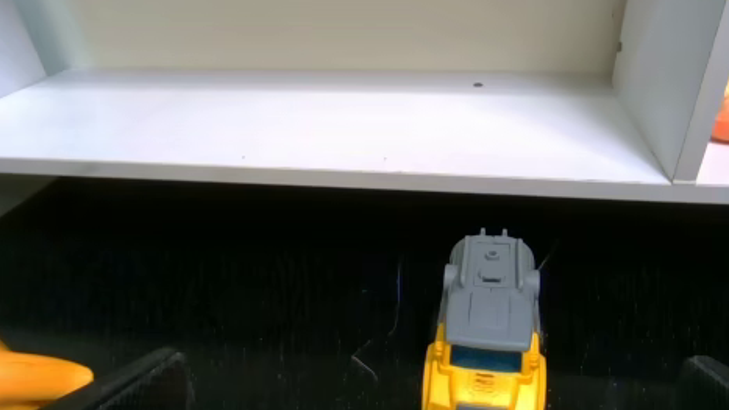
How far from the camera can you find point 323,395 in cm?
28.0

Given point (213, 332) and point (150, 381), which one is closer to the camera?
point (150, 381)

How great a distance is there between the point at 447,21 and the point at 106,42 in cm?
32.2

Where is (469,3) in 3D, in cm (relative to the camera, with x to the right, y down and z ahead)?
(8.7, -16.6, 42.1)

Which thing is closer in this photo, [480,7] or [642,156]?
[642,156]

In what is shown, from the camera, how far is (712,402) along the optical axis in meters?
0.079

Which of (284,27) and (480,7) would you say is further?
(284,27)

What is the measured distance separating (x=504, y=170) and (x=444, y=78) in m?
0.170

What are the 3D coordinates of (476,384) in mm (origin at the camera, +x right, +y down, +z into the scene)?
(51, 81, 221)

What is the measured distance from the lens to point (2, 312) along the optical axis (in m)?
0.365

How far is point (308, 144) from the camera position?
0.343 meters

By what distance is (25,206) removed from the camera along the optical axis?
1.623ft

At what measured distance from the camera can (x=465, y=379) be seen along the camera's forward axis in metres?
0.223

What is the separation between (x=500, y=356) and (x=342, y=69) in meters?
0.327

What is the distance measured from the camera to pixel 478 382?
0.222 metres

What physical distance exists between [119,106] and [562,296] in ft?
1.223

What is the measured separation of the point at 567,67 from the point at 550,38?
0.101 feet

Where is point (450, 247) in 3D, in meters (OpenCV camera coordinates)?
(0.068, 0.033, 0.394)

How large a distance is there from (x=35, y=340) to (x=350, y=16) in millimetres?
340

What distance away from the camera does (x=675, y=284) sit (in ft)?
1.104

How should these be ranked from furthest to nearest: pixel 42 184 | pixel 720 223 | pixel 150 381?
pixel 42 184
pixel 720 223
pixel 150 381

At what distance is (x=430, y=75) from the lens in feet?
1.474

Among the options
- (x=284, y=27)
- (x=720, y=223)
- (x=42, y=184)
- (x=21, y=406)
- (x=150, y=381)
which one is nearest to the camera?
(x=150, y=381)
